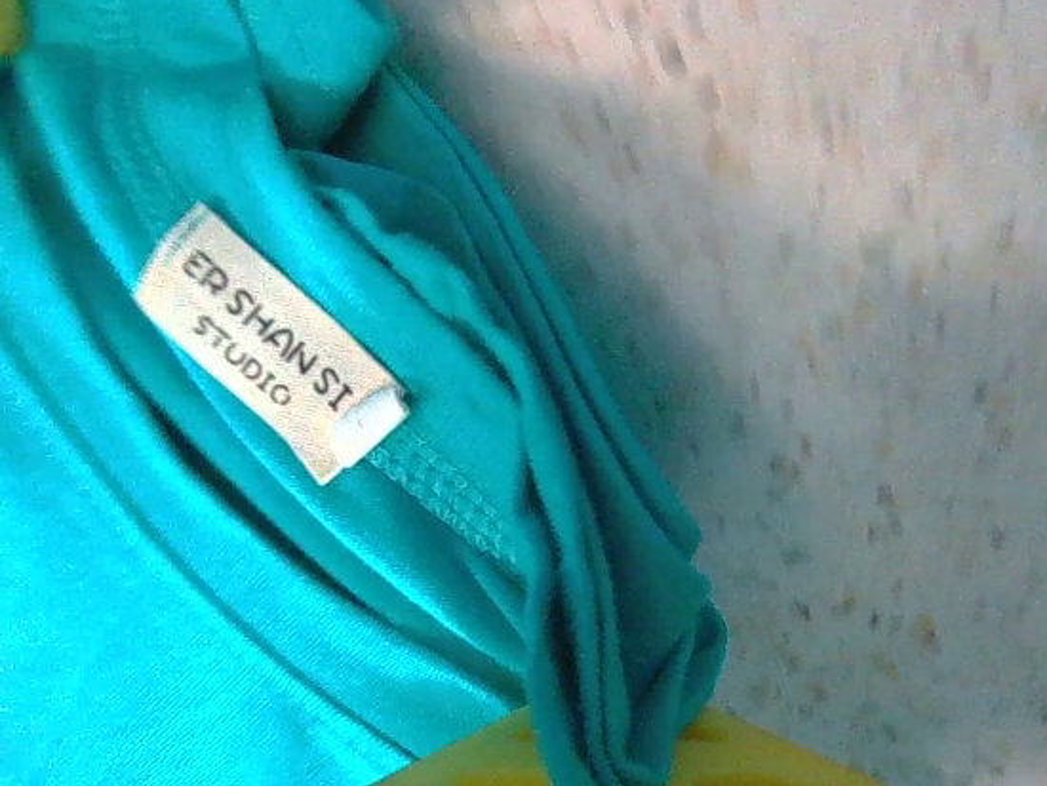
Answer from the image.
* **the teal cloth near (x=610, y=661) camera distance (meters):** 0.075
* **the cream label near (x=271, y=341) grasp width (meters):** 0.015
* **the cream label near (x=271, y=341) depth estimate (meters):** 0.091
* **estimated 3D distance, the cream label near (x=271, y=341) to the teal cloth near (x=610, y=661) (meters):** 0.057
